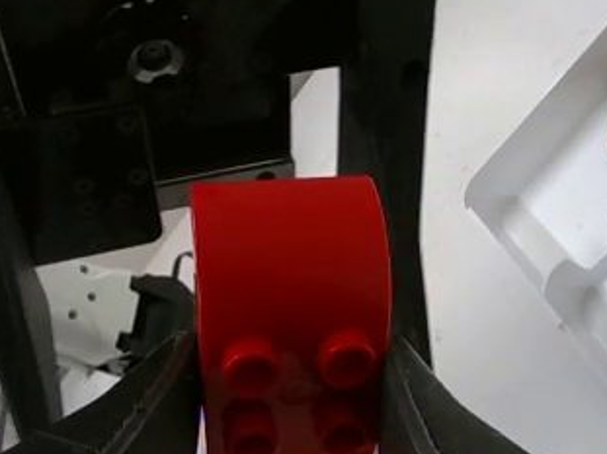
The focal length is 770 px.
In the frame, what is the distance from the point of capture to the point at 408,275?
188mm

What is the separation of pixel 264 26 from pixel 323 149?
55.2 centimetres

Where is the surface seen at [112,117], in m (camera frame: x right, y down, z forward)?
(-0.049, -0.028, 0.199)

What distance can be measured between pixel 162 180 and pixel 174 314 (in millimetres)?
385

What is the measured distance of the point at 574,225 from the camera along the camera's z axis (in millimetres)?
471

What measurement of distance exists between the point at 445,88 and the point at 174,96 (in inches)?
17.97

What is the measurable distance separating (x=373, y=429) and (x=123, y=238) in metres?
0.119

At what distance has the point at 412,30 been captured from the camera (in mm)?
184

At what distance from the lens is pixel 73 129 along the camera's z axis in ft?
0.650

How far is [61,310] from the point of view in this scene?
546mm

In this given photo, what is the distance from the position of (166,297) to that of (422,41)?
0.443 meters

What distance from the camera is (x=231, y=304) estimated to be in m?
0.121

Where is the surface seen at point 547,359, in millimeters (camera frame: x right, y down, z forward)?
(145, 79, 449)

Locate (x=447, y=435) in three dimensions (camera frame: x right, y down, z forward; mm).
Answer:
(18, 25, 92)

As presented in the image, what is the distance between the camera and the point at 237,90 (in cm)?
21.6

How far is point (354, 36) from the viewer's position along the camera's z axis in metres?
0.185

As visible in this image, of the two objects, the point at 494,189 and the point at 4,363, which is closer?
the point at 4,363

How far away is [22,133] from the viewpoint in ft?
0.640

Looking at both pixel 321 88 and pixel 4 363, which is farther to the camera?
pixel 321 88

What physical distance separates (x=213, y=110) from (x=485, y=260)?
0.342 meters

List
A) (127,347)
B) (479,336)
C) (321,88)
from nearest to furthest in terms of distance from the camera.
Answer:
1. (479,336)
2. (127,347)
3. (321,88)

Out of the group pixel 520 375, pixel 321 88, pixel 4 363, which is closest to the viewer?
pixel 4 363

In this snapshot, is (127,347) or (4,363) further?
(127,347)
